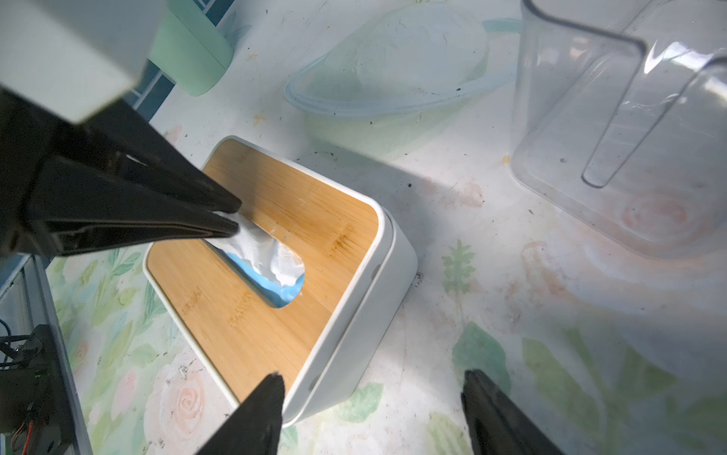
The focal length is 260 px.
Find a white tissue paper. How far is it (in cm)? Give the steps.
Pixel: (253, 245)
Opposite edges: (246, 263), (265, 232)
Size in pixels = sqrt((265 - 246)^2 + (263 - 232)^2) = 36 px
True size: about 2.1 cm
Distance from the camera = focal length * true size / size in pixels = 260 * 2.1 / 36 = 15.2 cm
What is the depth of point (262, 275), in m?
0.15
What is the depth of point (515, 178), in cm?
18.2
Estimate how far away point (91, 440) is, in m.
0.27
